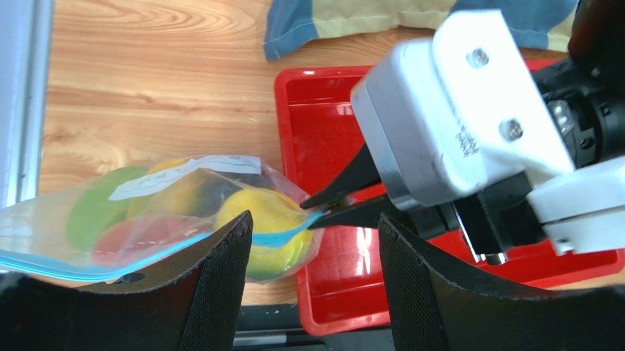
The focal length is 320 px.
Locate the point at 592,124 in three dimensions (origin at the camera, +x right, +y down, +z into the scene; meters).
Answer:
(0.118, -0.023, 0.135)

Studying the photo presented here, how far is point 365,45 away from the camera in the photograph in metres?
0.456

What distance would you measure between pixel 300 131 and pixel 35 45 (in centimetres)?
34.5

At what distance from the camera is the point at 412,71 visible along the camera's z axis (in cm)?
7.8

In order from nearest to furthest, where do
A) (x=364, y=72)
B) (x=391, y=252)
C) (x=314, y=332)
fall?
1. (x=391, y=252)
2. (x=314, y=332)
3. (x=364, y=72)

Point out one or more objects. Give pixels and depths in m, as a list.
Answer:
- wooden tabletop (147, 73): 0.399 m
- red tray (323, 131): 0.432 m

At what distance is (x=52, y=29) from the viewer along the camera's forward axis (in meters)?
0.383

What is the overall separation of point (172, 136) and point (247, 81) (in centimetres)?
12.1

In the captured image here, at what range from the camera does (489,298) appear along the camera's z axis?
55 mm

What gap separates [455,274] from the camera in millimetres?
80

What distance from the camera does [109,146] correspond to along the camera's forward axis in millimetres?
383

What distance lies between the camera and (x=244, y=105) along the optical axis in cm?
41.8

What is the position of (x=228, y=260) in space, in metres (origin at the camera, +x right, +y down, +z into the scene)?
(-0.030, 0.028, 0.107)

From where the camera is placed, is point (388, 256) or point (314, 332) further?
point (314, 332)

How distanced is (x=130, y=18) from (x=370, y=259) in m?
0.444

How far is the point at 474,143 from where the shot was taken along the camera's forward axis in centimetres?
7.9

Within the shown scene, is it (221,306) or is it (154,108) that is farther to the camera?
(154,108)

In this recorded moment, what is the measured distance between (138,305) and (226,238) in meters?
0.054
